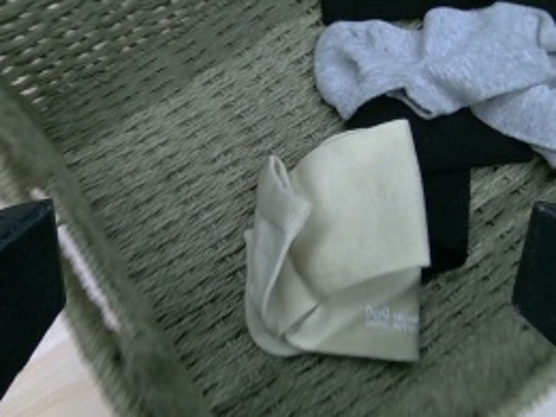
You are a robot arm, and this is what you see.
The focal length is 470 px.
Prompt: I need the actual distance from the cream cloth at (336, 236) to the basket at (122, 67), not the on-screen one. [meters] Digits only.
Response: 0.178

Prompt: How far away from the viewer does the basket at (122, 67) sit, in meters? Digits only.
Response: 0.297

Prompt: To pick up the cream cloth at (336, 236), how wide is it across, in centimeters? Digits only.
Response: 9.0

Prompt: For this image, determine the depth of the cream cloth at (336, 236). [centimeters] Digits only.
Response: 22.5

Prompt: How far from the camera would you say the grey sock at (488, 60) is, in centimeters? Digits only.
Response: 25.6

